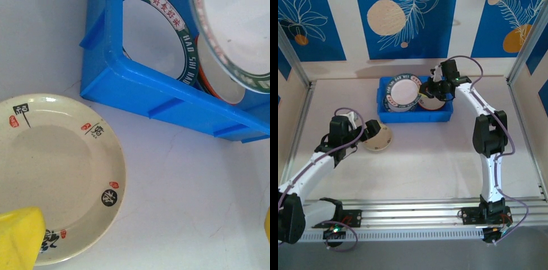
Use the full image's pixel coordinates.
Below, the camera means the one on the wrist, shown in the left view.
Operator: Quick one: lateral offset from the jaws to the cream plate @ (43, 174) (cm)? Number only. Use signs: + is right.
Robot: -10.2
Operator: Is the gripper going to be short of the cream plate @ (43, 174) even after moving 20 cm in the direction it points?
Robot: No
